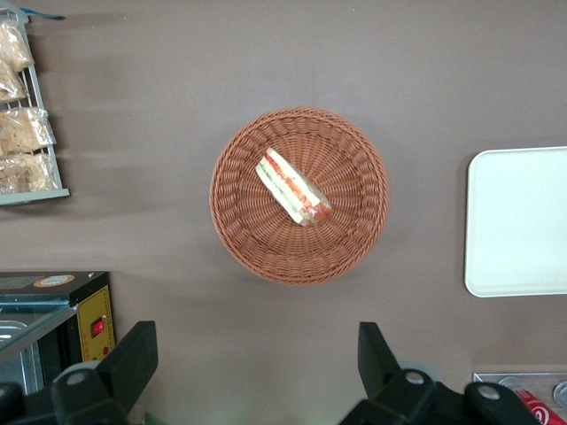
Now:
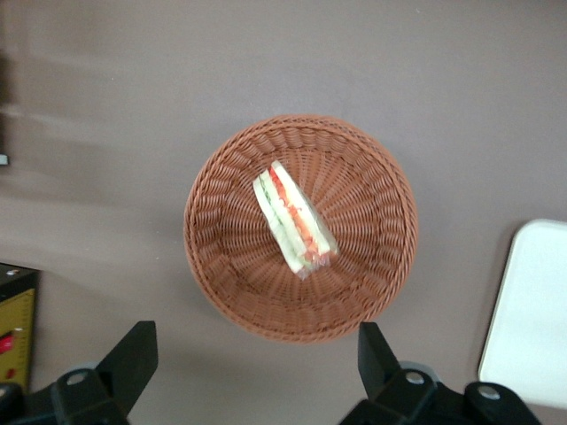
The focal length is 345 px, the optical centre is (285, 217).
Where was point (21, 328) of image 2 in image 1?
[106, 316]
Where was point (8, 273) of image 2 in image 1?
[88, 275]
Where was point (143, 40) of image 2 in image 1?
[150, 79]
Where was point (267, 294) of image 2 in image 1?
[284, 252]
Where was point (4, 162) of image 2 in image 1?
[67, 194]
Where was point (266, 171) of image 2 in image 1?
[263, 157]
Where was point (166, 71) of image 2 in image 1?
[172, 98]
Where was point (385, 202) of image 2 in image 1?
[359, 161]
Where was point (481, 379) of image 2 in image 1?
[467, 287]
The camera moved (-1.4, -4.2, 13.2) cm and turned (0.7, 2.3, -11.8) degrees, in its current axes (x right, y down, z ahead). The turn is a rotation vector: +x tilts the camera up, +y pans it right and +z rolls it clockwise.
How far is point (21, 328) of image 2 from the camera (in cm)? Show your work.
Same point in image 1: (106, 316)
Lens distortion: small
Corrected for the turn = (106, 316) rotated by (-0.7, -2.3, 11.8) degrees = (70, 282)
Parallax in x = 70 - 21 = 49 px
Pixels from centre = 70 - 285 = -215 px
Depth = (focal length * move right - pixels from centre * move ahead) / parallax = (345 * (-1.4) - (-215) * 13.2) / 49 = (-483 - (-2838)) / 49 = 2355 / 49 = 48.1 cm
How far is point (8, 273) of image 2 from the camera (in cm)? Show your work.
Same point in image 1: (88, 275)
Lens distortion: small
Corrected for the turn = (88, 275) rotated by (-0.7, -2.3, 11.8) degrees = (61, 237)
Parallax in x = 61 - 8 = 53 px
Pixels from centre = 61 - 285 = -224 px
Depth = (focal length * move right - pixels from centre * move ahead) / parallax = (345 * (-1.4) - (-224) * 13.2) / 53 = (-483 - (-2956.8)) / 53 = 2473.8 / 53 = 46.7 cm
